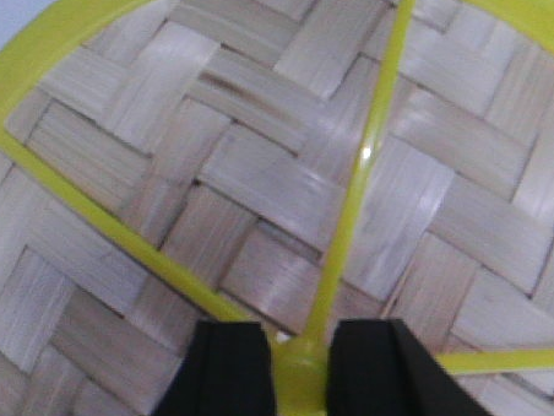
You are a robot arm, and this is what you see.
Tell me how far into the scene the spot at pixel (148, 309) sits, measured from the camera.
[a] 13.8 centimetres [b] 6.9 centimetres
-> [a]
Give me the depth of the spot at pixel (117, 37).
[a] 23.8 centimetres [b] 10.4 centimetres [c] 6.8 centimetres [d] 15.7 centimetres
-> [d]
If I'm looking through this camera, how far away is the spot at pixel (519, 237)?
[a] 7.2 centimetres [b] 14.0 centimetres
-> [b]
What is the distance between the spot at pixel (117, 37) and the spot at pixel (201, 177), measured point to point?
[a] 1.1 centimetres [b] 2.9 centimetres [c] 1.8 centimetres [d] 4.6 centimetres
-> [d]
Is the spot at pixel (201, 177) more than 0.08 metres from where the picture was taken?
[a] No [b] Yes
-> [b]
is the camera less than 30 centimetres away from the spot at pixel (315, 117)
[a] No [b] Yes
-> [b]
